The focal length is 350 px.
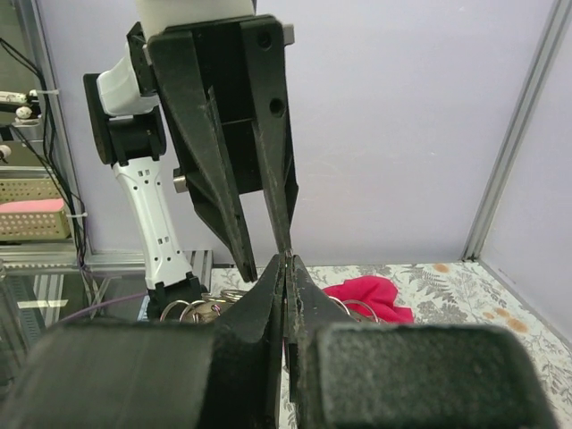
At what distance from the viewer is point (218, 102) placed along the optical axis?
18.9cm

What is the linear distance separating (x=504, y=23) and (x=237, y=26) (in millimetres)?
800

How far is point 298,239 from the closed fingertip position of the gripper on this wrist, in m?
0.757

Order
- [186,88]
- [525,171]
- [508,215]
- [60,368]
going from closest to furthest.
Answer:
1. [60,368]
2. [186,88]
3. [525,171]
4. [508,215]

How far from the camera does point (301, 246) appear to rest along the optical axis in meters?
0.917

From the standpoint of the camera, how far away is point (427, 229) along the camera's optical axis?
950 millimetres

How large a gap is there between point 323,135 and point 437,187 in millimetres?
336

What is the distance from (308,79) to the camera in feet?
2.385

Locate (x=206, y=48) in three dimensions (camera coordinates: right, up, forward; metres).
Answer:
(-0.041, 0.085, 0.174)

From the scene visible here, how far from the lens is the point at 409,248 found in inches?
38.20

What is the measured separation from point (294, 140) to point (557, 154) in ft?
1.862

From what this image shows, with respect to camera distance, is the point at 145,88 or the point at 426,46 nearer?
the point at 145,88

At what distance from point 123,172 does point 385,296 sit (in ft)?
1.698

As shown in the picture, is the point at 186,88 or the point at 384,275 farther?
the point at 384,275

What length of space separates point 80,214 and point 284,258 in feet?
2.574

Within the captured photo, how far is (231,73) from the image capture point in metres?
0.183

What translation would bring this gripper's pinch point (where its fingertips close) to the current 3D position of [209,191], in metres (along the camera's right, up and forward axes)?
(-0.043, 0.033, 0.045)

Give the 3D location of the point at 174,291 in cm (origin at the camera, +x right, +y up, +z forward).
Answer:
(-17.2, -11.0, 52.6)

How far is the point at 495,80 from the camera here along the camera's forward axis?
78.3 centimetres

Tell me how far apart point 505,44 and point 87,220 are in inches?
39.71

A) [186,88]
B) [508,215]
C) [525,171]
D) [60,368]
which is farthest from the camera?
[508,215]

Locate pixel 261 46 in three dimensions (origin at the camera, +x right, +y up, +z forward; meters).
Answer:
(-0.014, 0.085, 0.172)

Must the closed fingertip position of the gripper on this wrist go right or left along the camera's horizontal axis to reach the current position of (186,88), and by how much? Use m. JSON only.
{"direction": "left", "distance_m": 0.049}

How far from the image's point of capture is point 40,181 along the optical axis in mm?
1033

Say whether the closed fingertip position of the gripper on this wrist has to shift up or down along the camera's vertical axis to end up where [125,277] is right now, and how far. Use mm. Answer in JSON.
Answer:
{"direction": "down", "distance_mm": 119}

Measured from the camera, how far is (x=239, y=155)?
212 mm

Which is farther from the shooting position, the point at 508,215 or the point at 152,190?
the point at 508,215
